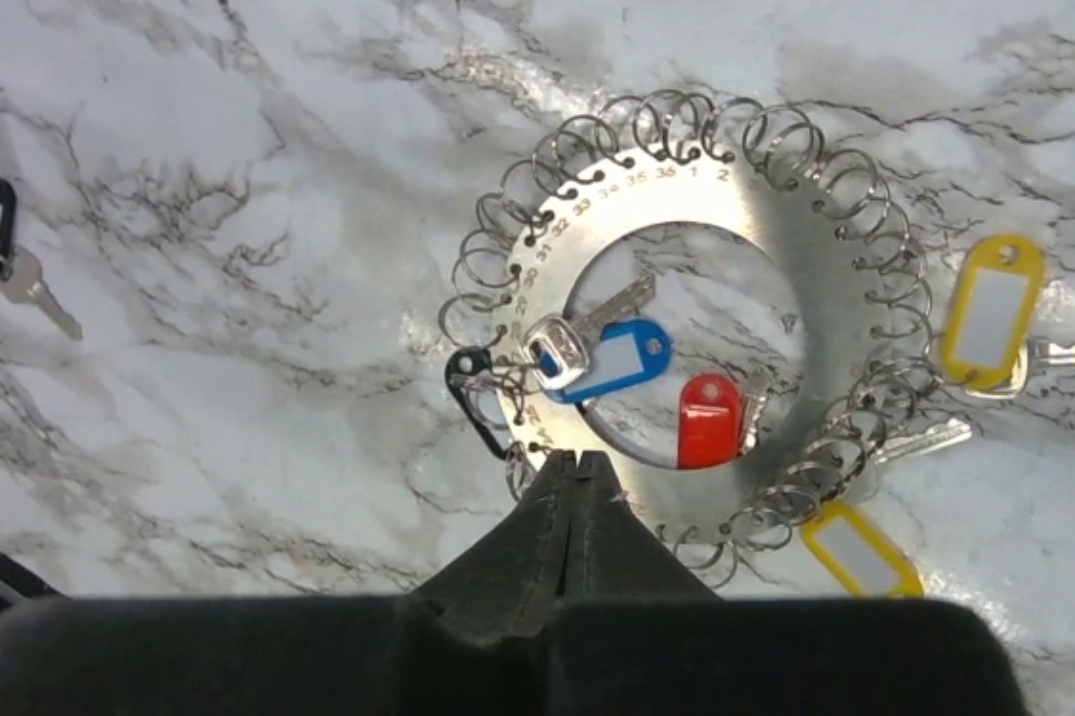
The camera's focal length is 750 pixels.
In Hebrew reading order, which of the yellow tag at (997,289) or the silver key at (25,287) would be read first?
The yellow tag.
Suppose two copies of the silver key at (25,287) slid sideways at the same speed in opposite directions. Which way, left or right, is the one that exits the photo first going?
Left.
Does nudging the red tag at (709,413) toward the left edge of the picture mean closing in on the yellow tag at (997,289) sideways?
No.
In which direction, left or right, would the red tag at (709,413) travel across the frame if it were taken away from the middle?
Right.
